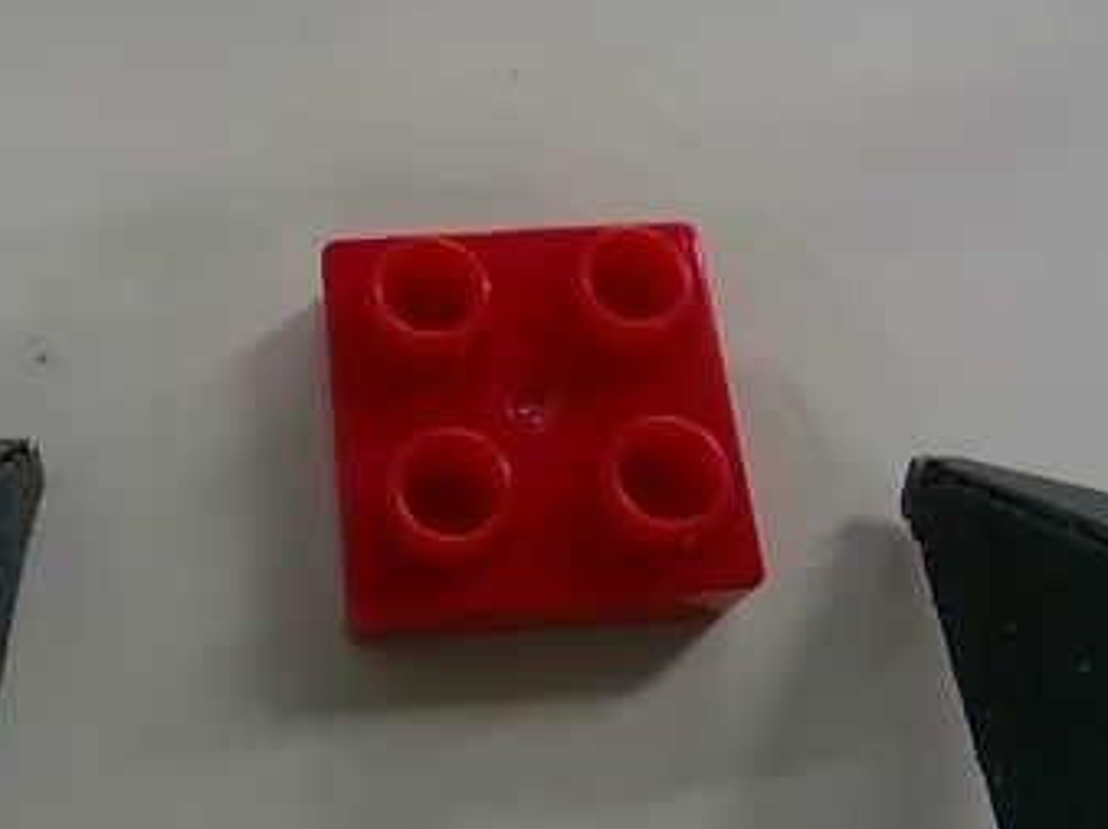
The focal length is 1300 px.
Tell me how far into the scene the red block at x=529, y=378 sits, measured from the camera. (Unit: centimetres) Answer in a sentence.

From the viewpoint of this photo, the red block at x=529, y=378 is 10.7 cm away.

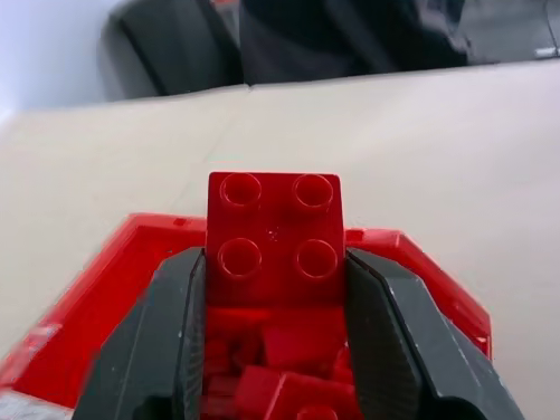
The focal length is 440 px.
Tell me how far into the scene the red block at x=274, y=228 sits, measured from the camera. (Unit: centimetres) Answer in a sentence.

From the viewpoint of this photo, the red block at x=274, y=228 is 10.0 cm away.

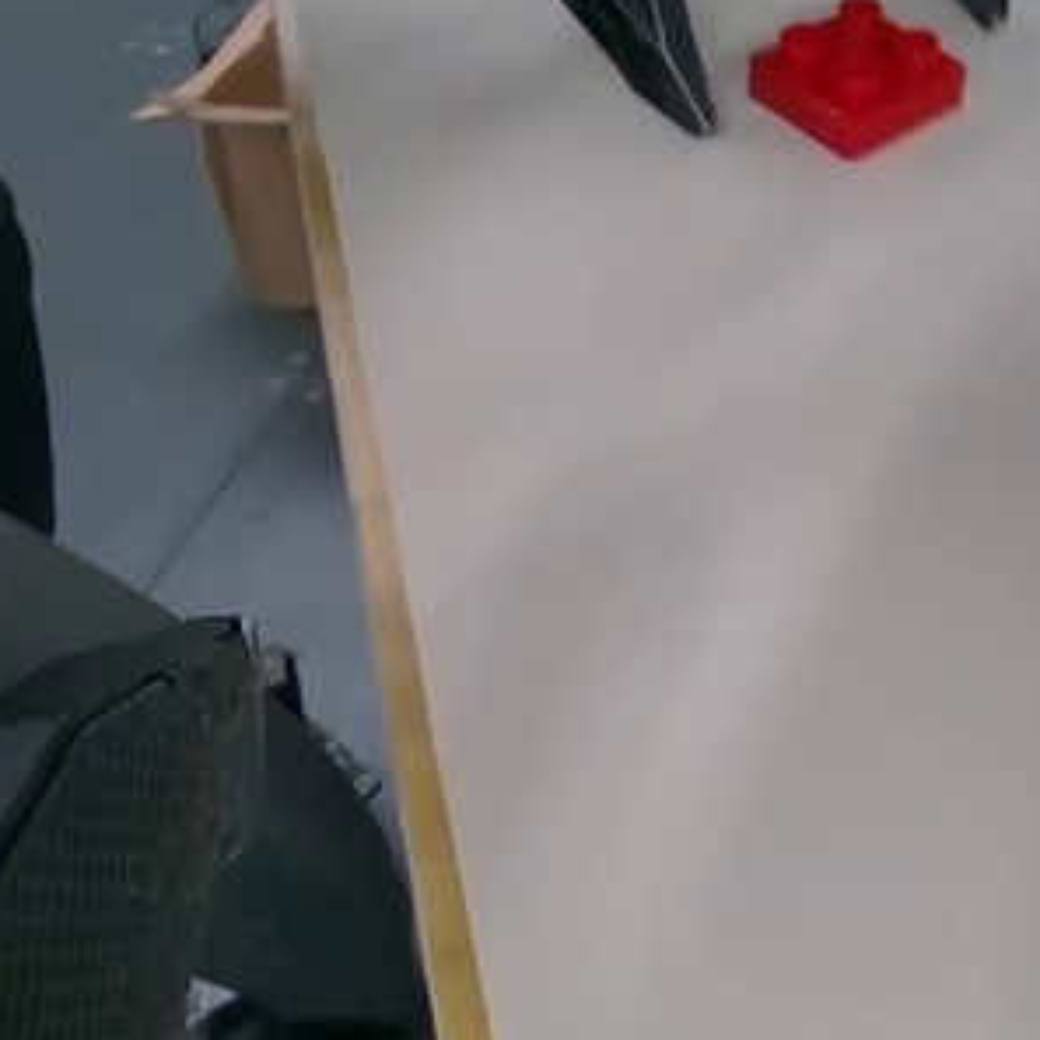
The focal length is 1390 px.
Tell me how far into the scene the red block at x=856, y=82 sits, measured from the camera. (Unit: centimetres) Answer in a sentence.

From the viewpoint of this photo, the red block at x=856, y=82 is 26.3 cm away.

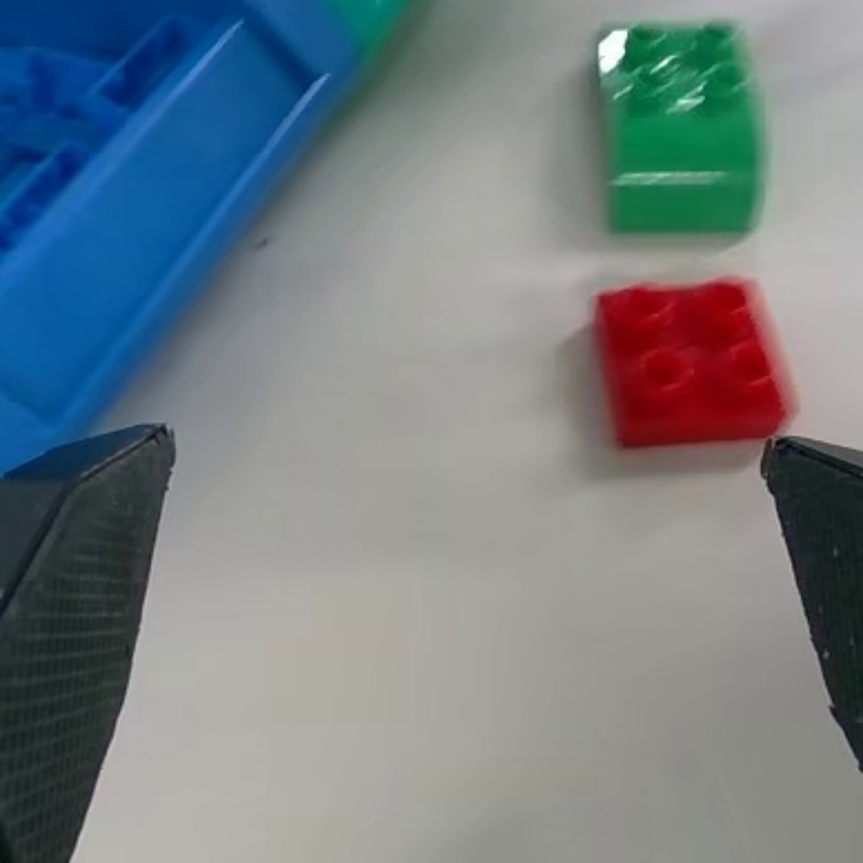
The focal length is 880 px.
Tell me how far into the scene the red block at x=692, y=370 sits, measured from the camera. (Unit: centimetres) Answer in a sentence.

From the viewpoint of this photo, the red block at x=692, y=370 is 16.3 cm away.

